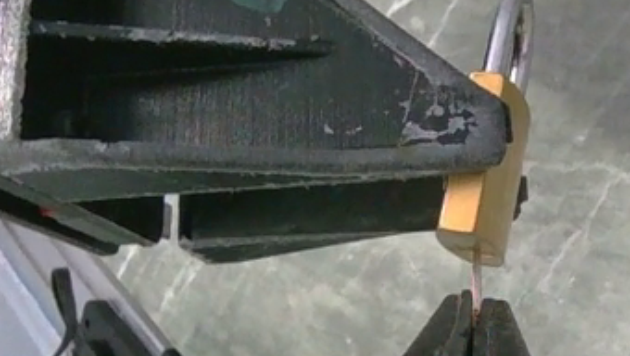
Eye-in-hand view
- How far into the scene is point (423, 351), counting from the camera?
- Roughly 11.2 cm.
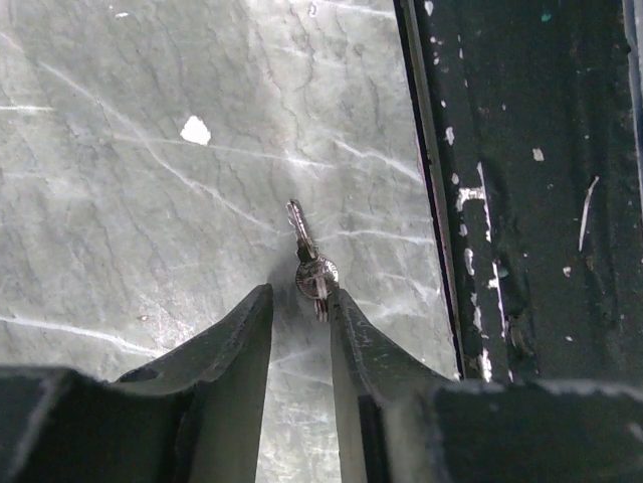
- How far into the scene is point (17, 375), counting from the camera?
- Roughly 3.4 cm.
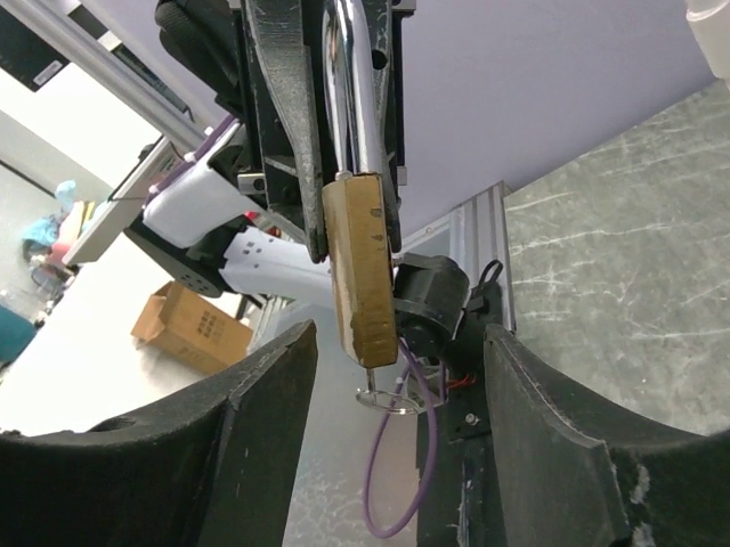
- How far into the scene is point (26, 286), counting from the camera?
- Roughly 273.2 cm.
